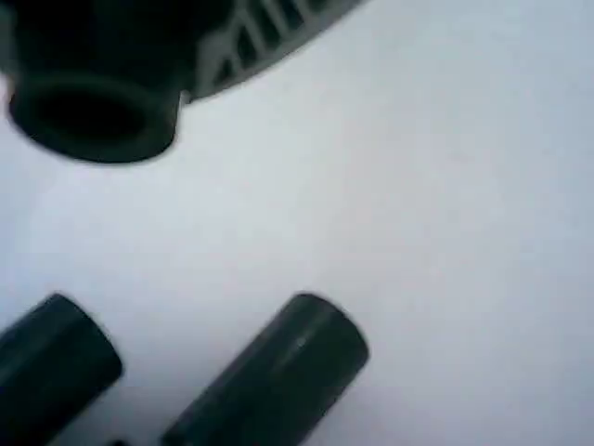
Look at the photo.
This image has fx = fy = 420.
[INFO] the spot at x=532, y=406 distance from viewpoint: 23.8cm
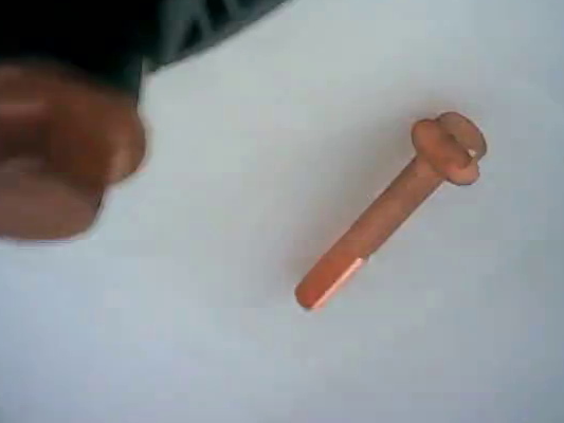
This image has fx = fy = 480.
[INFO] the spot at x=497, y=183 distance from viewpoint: 13.9cm
